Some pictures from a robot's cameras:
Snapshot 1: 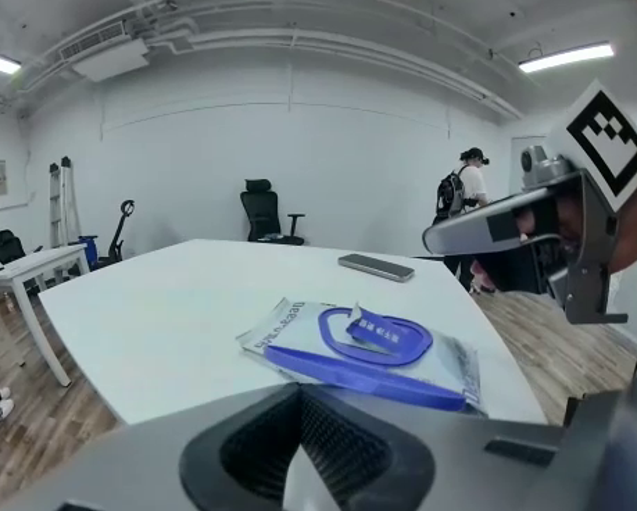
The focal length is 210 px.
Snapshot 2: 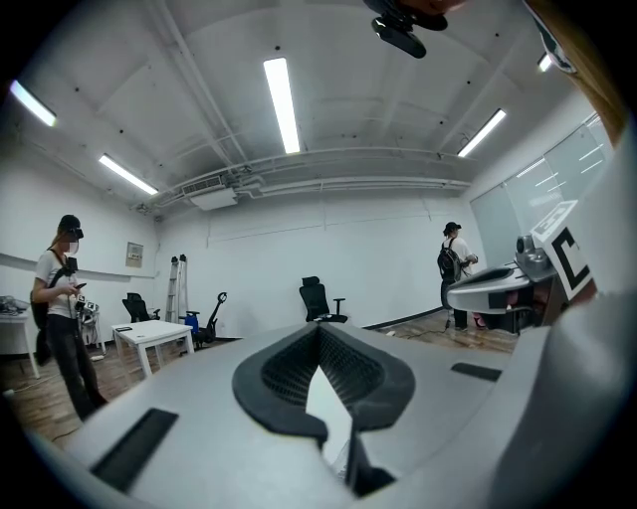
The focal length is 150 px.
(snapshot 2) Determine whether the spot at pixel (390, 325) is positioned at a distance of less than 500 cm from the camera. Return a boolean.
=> True
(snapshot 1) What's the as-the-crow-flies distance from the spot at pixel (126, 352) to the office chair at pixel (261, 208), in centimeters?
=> The distance is about 247.0 cm.
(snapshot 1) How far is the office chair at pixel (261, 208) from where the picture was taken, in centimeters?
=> Maybe 248.3 cm.
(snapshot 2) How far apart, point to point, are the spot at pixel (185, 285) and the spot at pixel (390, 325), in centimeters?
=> Just about 439.3 cm.
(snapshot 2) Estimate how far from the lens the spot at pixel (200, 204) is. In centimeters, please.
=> The camera is 251.9 cm from the spot at pixel (200, 204).
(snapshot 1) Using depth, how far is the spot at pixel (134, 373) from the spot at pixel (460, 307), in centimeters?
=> Around 42.9 cm.
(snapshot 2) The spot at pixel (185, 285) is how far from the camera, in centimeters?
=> Roughly 268.7 cm.
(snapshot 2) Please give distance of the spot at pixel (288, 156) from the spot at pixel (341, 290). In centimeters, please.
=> Just about 274.5 cm.
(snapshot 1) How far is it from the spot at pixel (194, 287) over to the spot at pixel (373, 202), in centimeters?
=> About 292.7 cm apart.
